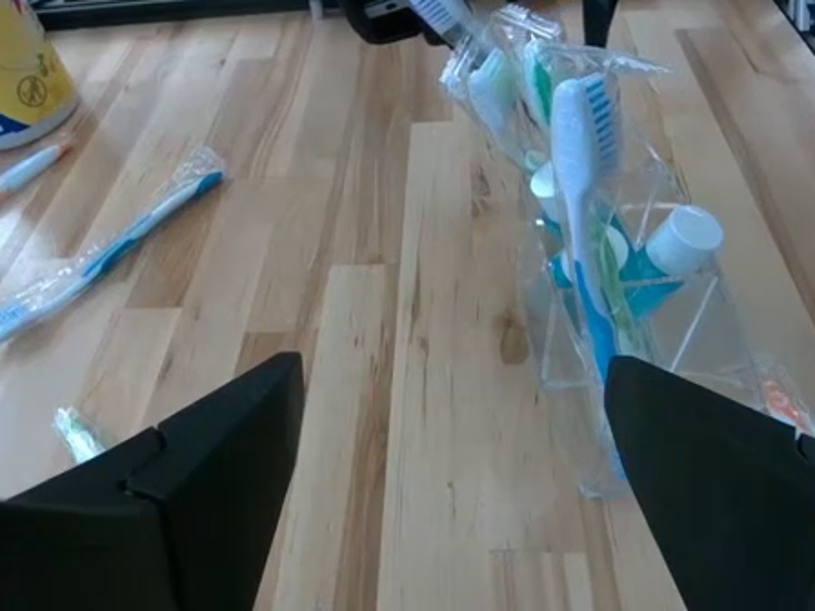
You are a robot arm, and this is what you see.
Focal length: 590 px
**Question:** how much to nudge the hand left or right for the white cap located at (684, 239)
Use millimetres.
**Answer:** right by 99

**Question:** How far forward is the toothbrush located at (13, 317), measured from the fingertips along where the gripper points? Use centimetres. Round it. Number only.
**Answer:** 23

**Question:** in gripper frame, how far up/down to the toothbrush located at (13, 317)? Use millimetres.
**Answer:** down by 82

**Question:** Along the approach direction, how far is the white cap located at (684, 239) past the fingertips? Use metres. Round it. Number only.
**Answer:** 0.13

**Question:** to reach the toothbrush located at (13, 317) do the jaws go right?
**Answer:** Nope

